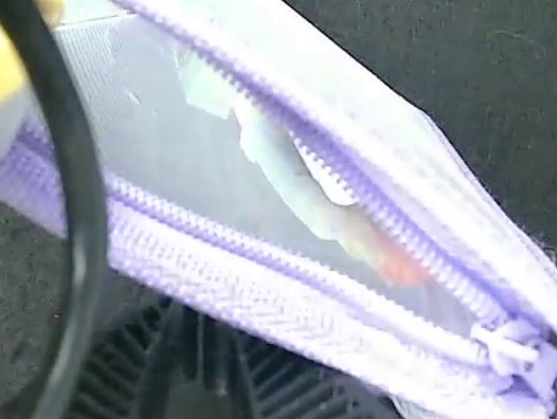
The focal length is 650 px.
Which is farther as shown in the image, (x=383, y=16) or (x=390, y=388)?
(x=383, y=16)

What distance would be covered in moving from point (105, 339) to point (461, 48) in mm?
231

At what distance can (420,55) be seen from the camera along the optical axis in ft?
0.95

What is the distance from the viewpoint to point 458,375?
0.376 feet

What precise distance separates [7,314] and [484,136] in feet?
0.71

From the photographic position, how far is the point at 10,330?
0.27 m

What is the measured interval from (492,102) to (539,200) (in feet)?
0.15

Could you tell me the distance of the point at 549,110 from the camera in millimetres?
292

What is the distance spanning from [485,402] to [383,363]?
19mm

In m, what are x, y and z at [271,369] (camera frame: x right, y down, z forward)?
(-0.001, 0.027, 0.110)

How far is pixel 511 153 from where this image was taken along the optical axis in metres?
0.29

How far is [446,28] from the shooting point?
292mm

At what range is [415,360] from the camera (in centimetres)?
11.3

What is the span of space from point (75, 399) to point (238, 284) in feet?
0.10

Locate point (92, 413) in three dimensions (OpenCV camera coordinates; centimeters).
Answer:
(-2.7, 3.0, 9.5)

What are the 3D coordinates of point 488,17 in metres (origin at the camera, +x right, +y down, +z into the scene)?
(0.092, -0.084, 0.293)

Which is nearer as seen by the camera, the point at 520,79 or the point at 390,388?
the point at 390,388

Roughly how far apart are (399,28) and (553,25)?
0.07m

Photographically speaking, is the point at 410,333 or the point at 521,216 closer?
the point at 410,333

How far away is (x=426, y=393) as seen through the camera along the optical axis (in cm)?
11.1

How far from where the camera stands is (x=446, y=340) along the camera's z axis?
4.49 inches
